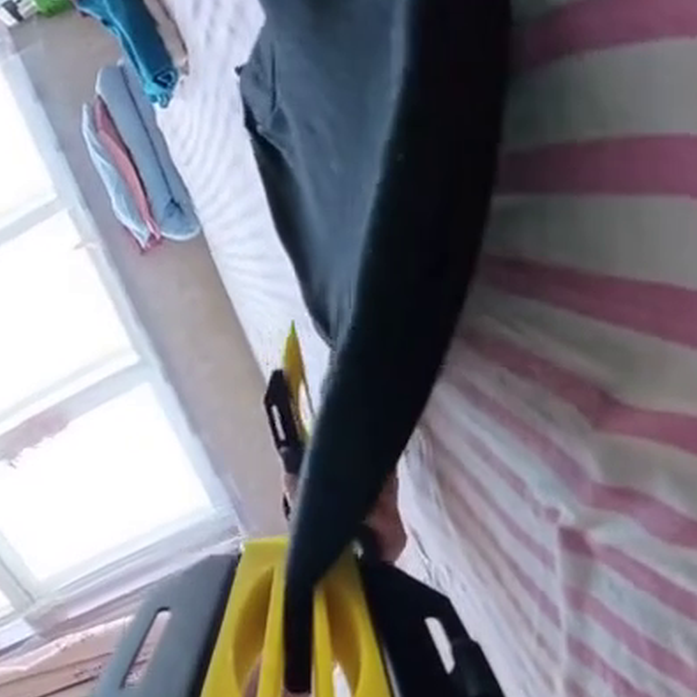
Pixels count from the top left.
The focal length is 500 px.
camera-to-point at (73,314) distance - 2.93 meters
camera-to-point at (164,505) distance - 3.30 meters
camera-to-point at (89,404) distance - 2.99 meters
